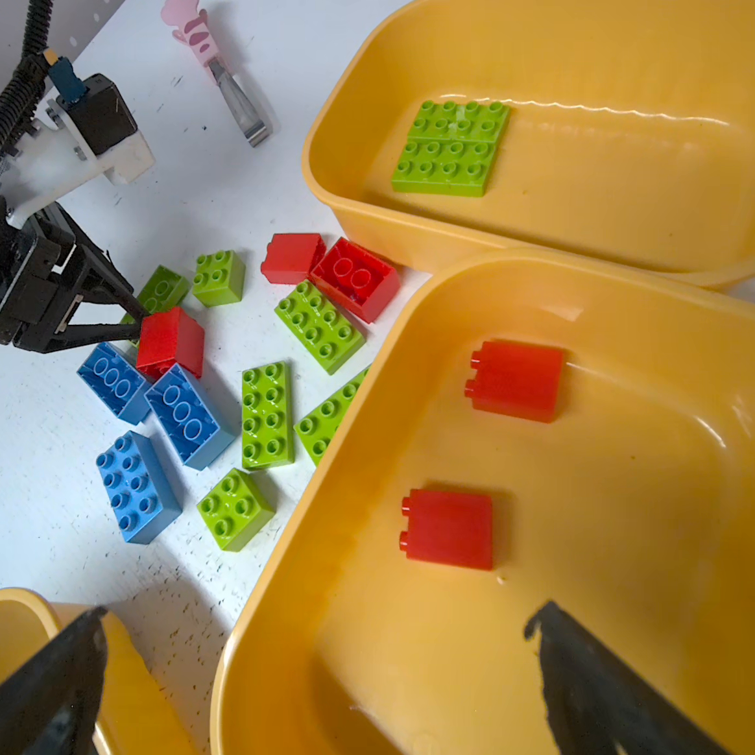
### Suppose the image is mirrored across its horizontal midline. Is the yellow tray at (695, 506) then right or left of centre?
Right

### Would packing the blue brick at (146, 506) away shrink the tally of items right of the gripper in the camera's view?
No

### Want the square green brick at (237, 509) farther from the image centre? Push it from which side, right or left?
Right

